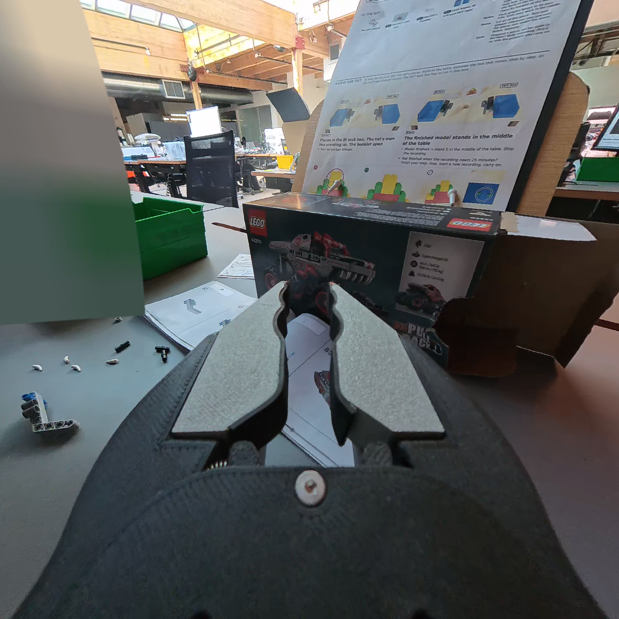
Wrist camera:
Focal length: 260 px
(1) Which is farther away in this picture, the instruction board @ 435,100 or the green bin @ 171,234?
Solution: green bin
(2) is the open instruction booklet @ 201,308 closer than 19 cm to the camera
(yes/no)
Solution: No
(3) which of point 536,186 and point 292,425 does the camera see from farther away
Solution: point 536,186
(4) Tell me how far into the scene point 531,423 sits, measured from the camera. In centimeters, please. Roughly is fine.
Solution: 22
(5) Judging from the image, how far is the instruction board @ 435,100 from point 605,336 in centimeters? Roughly is fine.
Solution: 35
(6) Let me know the depth of point 521,35. In centimeters, please. Roughly is fine.
Solution: 29
(7) please estimate depth for point 205,317
In centimeters, please. Roughly is fine.
Solution: 35
(8) What is the distance between the green bin @ 171,234 and the open instruction booklet @ 201,308, measured point to point in centimeters? Roughly is fine.
Solution: 18
